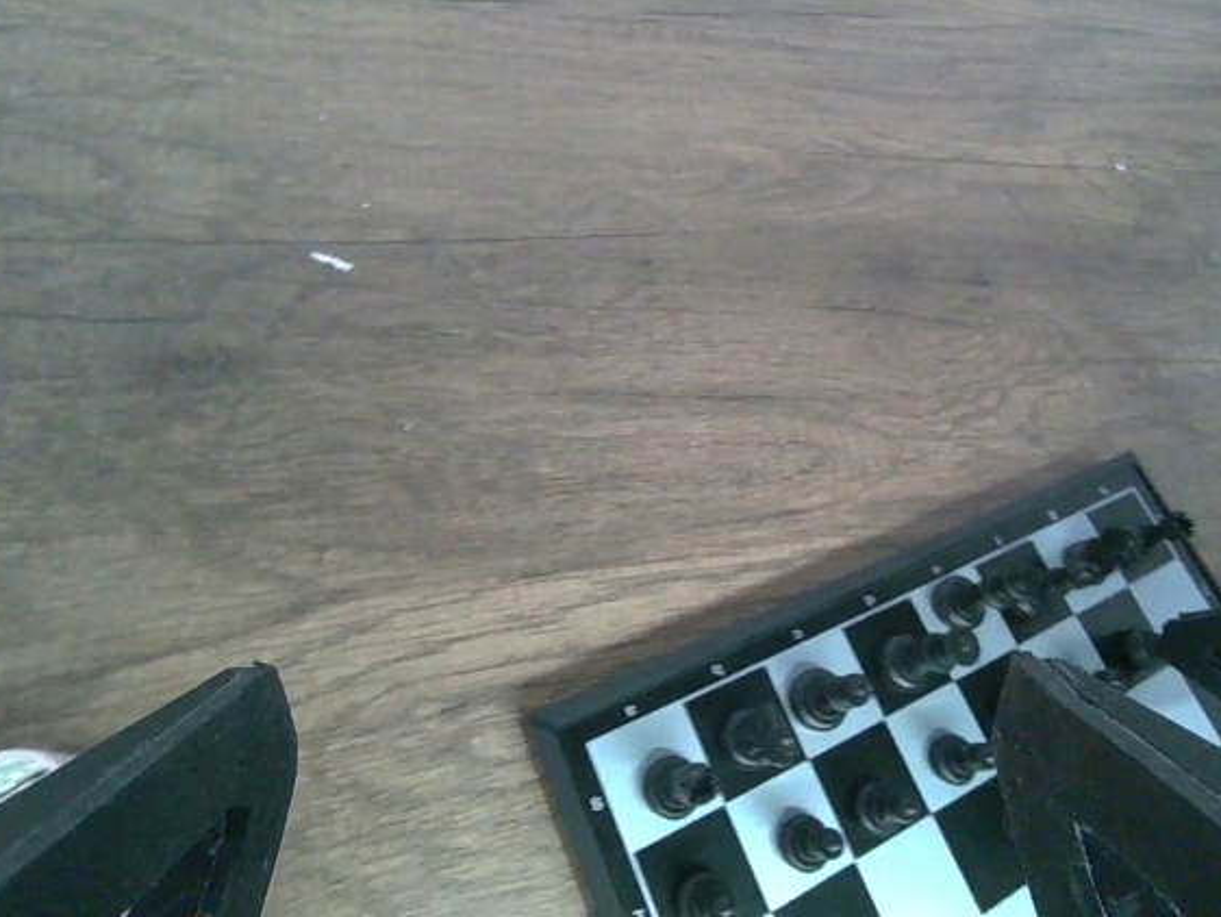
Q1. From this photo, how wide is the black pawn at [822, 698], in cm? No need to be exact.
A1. 2 cm wide.

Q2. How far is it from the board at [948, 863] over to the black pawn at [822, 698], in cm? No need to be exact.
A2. Best guess: 7 cm.

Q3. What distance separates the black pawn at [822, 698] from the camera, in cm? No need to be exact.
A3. It's about 27 cm away.

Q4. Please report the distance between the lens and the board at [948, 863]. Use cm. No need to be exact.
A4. The board at [948, 863] sits about 27 cm away.

